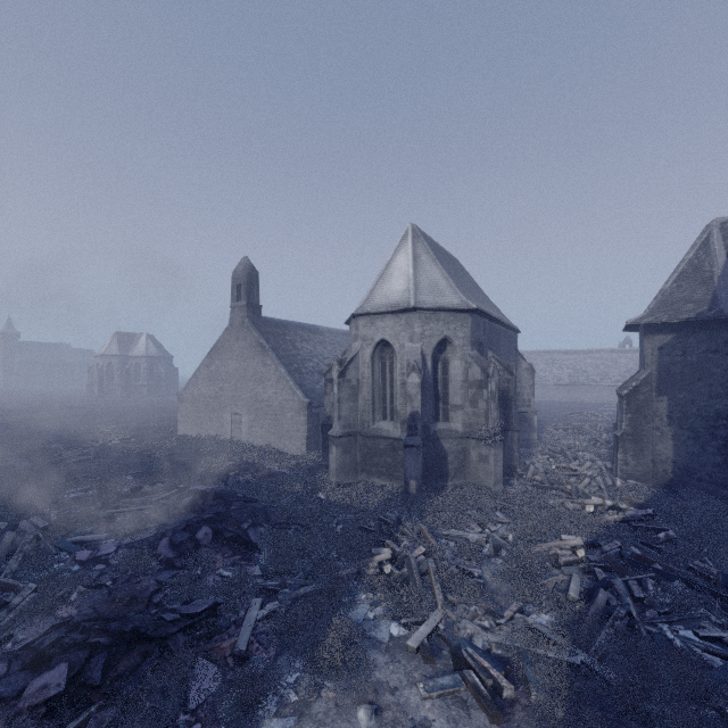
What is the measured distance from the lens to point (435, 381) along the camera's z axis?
50.6 ft

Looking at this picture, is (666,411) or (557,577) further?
(666,411)

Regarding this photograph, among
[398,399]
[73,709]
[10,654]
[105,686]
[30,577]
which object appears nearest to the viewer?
[73,709]

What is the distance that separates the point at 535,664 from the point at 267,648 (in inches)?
180

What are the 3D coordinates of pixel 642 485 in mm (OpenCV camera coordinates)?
(11449, 4987, 14984)

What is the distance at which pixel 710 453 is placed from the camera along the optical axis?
14.0 m

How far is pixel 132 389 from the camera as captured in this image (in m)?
66.8

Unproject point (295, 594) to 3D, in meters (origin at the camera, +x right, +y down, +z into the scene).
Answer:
(-1.49, 4.98, 7.87)

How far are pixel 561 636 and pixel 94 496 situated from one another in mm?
16293

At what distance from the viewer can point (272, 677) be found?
5.54 metres

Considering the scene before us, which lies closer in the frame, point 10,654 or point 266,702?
point 266,702

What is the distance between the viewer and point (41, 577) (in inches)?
326

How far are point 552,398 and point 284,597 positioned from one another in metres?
64.5

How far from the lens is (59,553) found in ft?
32.3

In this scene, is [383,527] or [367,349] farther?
[367,349]

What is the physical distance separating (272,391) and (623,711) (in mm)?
20725

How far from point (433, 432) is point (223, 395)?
17283mm

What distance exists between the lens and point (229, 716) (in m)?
5.03

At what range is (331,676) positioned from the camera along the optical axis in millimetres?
5691

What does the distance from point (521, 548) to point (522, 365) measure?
1594 centimetres

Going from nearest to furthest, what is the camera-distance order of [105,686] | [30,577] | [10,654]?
[105,686] < [10,654] < [30,577]

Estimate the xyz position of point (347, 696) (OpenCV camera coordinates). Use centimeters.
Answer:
(-25, 500, 546)

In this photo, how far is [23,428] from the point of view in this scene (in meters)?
31.4
